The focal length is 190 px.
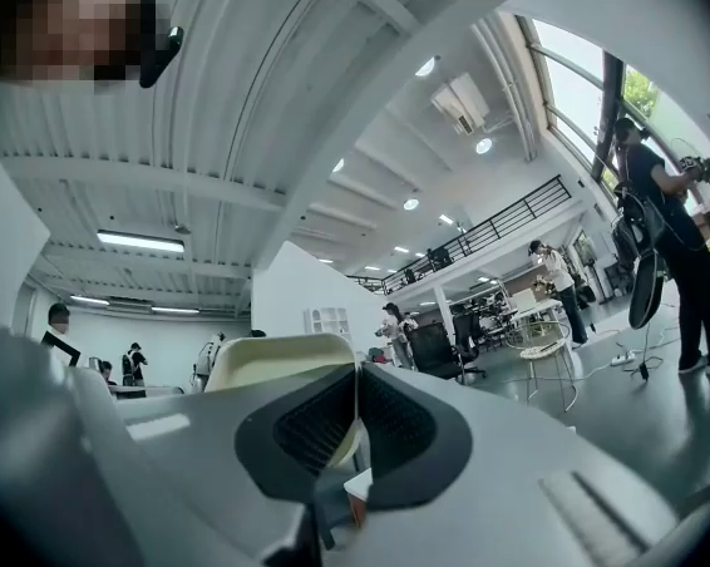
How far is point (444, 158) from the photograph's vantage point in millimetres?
5006

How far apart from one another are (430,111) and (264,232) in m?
4.957

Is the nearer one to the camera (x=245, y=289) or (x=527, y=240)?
(x=245, y=289)

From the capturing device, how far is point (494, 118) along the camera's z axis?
3143 mm

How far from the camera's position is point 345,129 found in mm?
1107

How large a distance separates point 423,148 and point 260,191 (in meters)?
5.346

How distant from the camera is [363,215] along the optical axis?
748.3 centimetres

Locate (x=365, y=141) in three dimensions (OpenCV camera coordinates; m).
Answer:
(0.275, -3.889, 4.409)

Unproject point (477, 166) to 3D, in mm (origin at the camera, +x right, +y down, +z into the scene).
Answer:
(4020, -3810, 4909)

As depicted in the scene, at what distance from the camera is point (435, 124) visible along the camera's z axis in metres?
3.894

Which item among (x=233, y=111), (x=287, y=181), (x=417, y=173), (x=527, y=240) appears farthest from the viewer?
(x=417, y=173)

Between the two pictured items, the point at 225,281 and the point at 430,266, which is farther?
the point at 430,266

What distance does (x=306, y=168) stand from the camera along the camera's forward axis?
55.78 inches

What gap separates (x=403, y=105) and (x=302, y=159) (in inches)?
158.72

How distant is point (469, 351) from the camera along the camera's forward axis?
2.274 m

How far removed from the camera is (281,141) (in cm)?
129.7

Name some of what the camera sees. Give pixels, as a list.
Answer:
- dish (275, 363)

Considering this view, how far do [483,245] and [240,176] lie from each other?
6.264m
